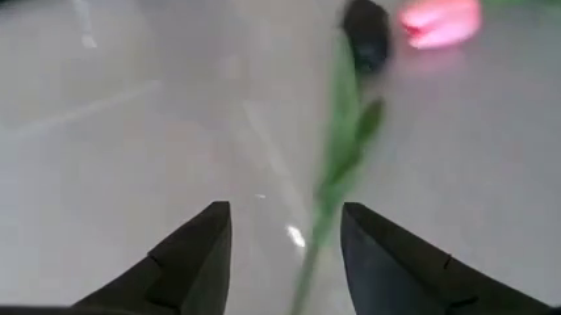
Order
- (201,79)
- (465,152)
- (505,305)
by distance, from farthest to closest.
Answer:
(201,79)
(465,152)
(505,305)

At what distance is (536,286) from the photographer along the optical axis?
0.209 metres

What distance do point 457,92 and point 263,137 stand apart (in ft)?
0.387

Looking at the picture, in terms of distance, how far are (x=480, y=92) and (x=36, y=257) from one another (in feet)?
0.887

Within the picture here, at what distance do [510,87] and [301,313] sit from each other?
177mm

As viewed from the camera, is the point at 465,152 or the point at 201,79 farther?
the point at 201,79

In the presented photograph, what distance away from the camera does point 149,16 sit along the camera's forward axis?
297 millimetres

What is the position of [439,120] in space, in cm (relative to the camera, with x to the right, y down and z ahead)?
(9.1, -2.2, 25.0)

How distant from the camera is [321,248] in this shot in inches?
8.72

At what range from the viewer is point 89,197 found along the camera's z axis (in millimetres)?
240

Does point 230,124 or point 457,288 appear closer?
point 457,288

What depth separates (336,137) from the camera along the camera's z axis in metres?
0.245

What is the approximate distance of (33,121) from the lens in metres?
0.264

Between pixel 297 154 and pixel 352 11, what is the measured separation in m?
0.093

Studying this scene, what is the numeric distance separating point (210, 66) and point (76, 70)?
93 mm

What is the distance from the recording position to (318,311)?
0.209 metres

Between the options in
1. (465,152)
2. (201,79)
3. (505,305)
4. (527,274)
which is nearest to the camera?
(505,305)

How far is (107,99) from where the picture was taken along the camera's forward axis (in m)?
0.268

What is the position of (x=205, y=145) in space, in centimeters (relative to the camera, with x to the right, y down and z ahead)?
(-4.5, -0.7, 25.0)

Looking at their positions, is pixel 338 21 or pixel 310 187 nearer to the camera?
pixel 310 187

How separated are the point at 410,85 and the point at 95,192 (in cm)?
19.7

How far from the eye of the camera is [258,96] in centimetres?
26.3

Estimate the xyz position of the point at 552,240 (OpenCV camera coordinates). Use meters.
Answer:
(0.134, 0.041, 0.218)
